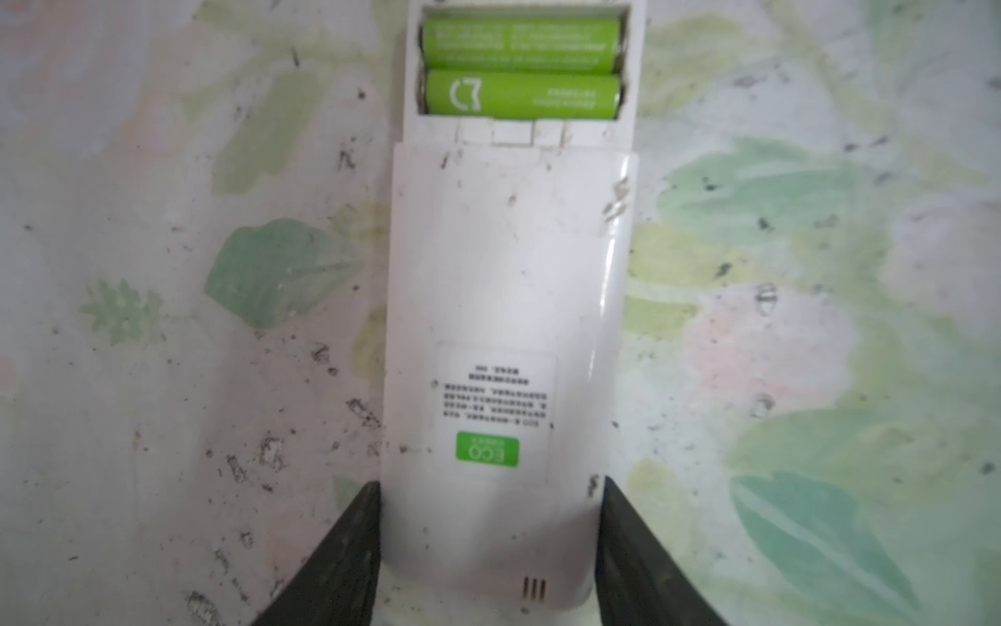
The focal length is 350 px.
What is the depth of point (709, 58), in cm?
8.4
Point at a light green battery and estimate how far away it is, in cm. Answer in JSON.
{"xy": [488, 94], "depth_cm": 7.8}
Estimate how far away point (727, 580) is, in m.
0.096
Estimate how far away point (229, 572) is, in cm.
12.5
